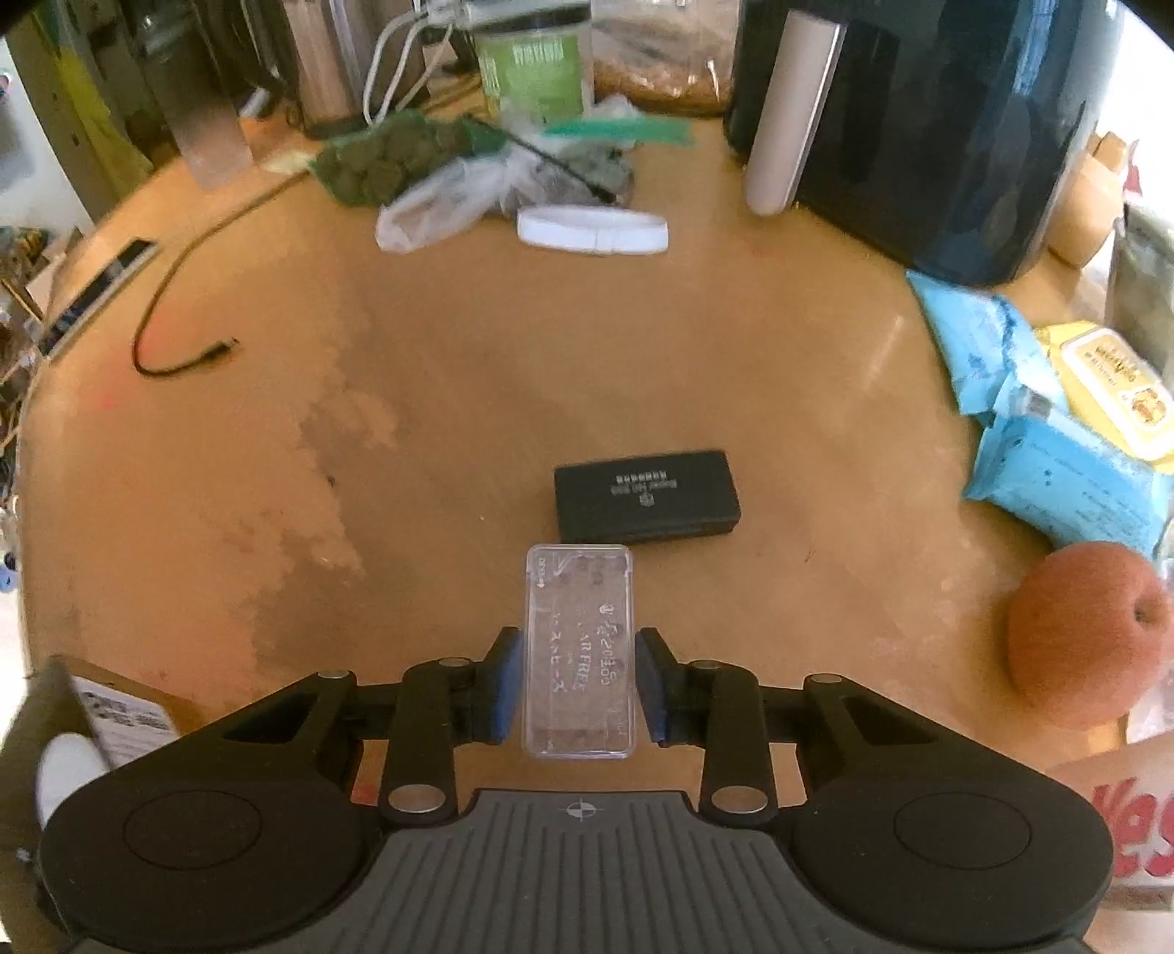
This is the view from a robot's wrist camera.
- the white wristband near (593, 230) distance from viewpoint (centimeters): 29.8
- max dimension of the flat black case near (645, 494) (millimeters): 69
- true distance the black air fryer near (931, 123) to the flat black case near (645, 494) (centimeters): 27.7
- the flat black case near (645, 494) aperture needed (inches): 1.3
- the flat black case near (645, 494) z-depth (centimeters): 20.7
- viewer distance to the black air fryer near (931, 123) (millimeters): 206
